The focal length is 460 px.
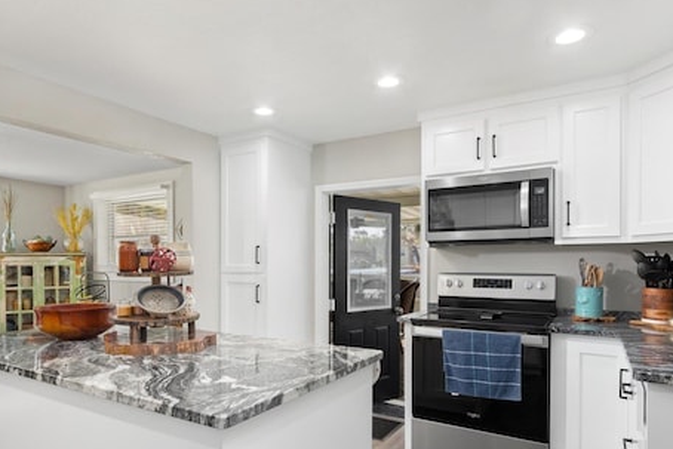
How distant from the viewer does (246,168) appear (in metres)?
3.76

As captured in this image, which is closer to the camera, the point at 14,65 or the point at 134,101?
the point at 14,65

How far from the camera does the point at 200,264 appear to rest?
3660 mm

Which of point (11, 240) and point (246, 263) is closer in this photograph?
point (246, 263)

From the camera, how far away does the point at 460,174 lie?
3.19 metres

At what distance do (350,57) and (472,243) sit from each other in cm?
151

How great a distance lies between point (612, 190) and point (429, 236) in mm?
1106

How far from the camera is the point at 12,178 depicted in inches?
224

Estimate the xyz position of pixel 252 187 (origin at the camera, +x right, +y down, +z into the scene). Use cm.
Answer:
(-68, -29, 370)

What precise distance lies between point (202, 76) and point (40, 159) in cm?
309

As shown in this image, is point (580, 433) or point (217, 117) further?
point (217, 117)

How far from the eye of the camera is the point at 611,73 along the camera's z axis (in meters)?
2.72

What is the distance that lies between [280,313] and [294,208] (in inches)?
35.4

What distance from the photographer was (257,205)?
3661 millimetres

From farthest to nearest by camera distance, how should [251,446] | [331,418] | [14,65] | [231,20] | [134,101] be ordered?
[134,101] → [14,65] → [231,20] → [331,418] → [251,446]

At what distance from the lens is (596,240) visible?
276 cm

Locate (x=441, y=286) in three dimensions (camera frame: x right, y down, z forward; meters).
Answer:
(0.75, 0.46, 3.33)

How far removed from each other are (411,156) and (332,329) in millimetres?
1612

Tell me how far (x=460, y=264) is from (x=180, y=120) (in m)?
2.35

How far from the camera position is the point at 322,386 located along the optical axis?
1353mm

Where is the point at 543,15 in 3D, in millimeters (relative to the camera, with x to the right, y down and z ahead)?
(892, -898, 2104)

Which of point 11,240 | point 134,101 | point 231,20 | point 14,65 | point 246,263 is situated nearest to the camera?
point 231,20

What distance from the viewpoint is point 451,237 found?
10.3 feet
